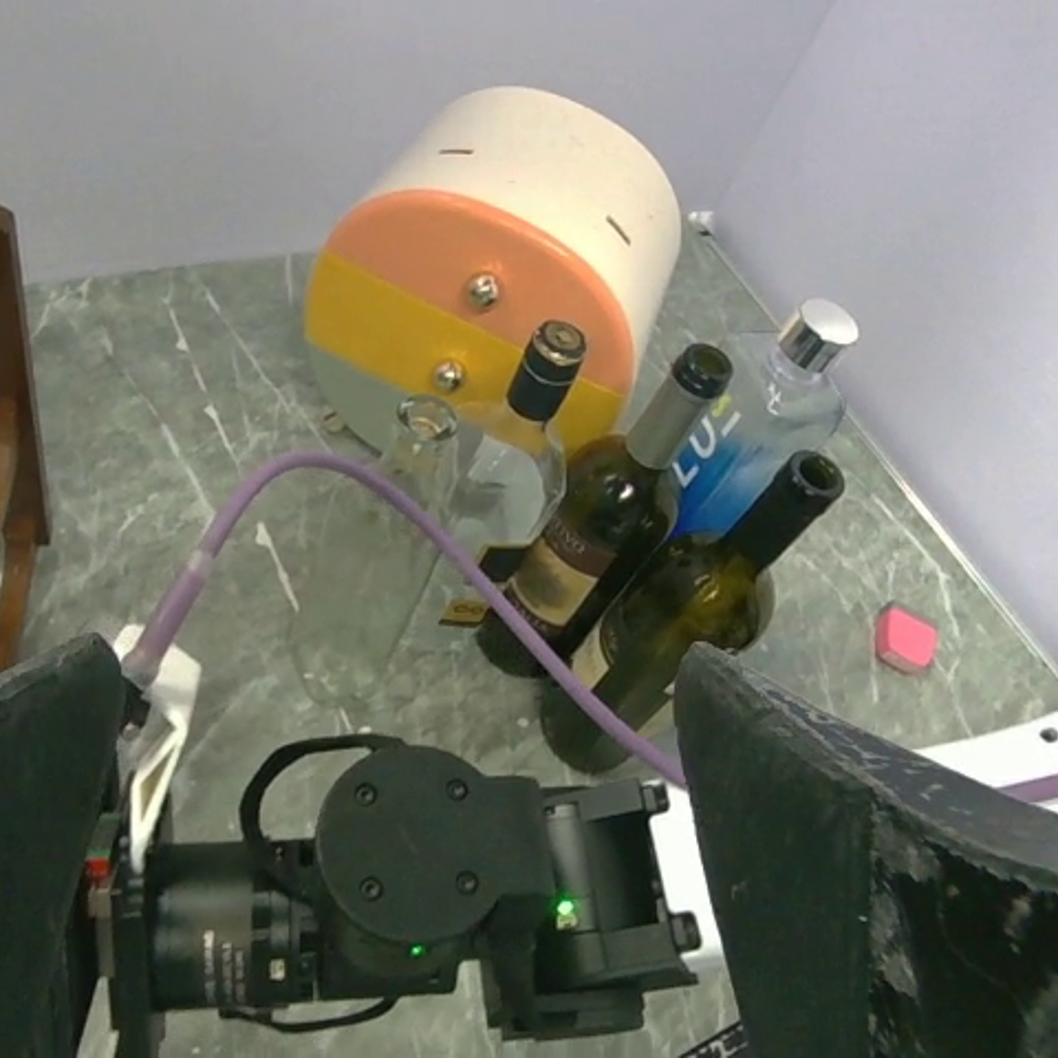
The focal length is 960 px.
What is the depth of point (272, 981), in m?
0.318
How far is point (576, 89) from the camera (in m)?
0.865
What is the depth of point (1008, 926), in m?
0.061
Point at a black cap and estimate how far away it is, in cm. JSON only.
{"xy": [706, 369], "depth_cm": 46.9}
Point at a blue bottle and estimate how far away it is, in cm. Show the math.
Location: (776, 413)
Edges: (683, 488), (856, 334)
Span in pixels = √((856 - 683)² + (488 - 334)²) = 232 px
Physical span ≈ 12.8 cm
Distance = focal length × physical span / span in pixels = 960 × 12.8 / 232 = 53.0 cm
